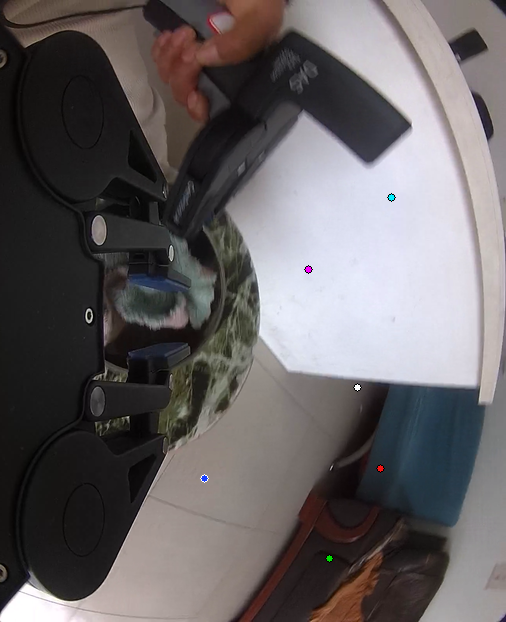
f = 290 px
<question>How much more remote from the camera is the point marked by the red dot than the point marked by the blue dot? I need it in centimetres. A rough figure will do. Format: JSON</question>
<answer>{"value_cm": 45}</answer>
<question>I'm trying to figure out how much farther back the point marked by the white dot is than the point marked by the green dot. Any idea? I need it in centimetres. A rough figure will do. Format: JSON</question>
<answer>{"value_cm": 71}</answer>
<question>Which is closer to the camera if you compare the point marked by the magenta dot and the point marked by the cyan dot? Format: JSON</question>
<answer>{"value": "point marked by the cyan dot"}</answer>
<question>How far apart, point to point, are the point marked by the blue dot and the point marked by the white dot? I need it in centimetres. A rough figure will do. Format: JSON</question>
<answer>{"value_cm": 117}</answer>
